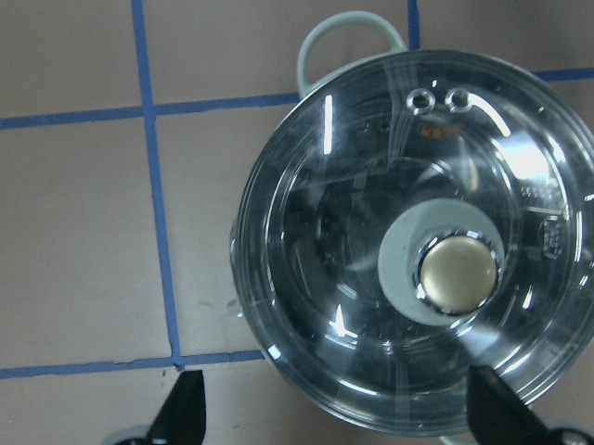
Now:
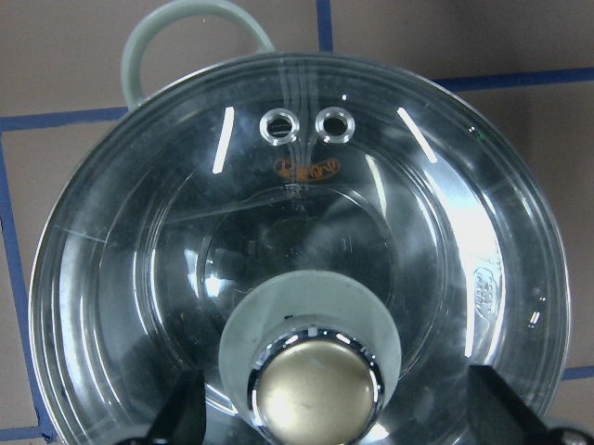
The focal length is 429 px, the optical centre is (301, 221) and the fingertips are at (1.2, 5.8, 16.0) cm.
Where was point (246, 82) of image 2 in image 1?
[402, 69]
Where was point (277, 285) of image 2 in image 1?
[418, 210]
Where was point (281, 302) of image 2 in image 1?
[422, 220]
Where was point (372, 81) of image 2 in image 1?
[485, 69]
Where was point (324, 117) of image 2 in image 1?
[452, 94]
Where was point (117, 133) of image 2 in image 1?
[304, 104]
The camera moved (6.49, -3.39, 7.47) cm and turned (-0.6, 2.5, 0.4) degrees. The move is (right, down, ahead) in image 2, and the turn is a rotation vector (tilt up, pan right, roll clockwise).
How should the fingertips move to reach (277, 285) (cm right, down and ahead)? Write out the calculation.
Same point in image 1: (418, 210)
Lens distortion: small
Without the rotation = (418, 210) rotated by (0.6, -2.5, -0.4) degrees = (398, 205)
Shift in x = 398 - 277 = 121 px
Pixels from centre = 398 - 301 = 97 px
Depth = (focal length * move right - pixels from centre * move ahead) / shift = (429 * 6.49 - 97 * 7.47) / 121 = (2784.21 - 724.59) / 121 = 2059.62 / 121 = 17.0 cm
Right of the camera = (x - centre x) * depth / focal length = (277 - 301) * 17.0 / 429 = -1.0 cm
Down from the camera = (y - centre y) * depth / focal length = (285 - 221) * 17.0 / 429 = 2.5 cm
Offset = (right, down, depth) - fingertips = (-1.0, 2.5, 17.0) - (1.2, 5.8, 16.0) = (-2.2, -3.3, 1.0) cm
Between the fingers? no
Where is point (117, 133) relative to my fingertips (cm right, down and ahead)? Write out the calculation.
Same point in image 1: (304, 104)
Lens distortion: small
Without the rotation = (304, 104) rotated by (0.6, -2.5, -0.4) degrees = (284, 99)
Shift in x = 284 - 117 = 167 px
Pixels from centre = 284 - 301 = -17 px
Depth = (focal length * move right - pixels from centre * move ahead) / shift = (429 * 6.49 - (-17) * 7.47) / 167 = (2784.21 - (-126.99)) / 167 = 2911.2 / 167 = 17.4 cm
Right of the camera = (x - centre x) * depth / focal length = (117 - 301) * 17.4 / 429 = -7.5 cm
Down from the camera = (y - centre y) * depth / focal length = (133 - 221) * 17.4 / 429 = -3.6 cm
Offset = (right, down, depth) - fingertips = (-7.5, -3.6, 17.4) - (1.2, 5.8, 16.0) = (-8.7, -9.4, 1.4) cm
Between the fingers? no
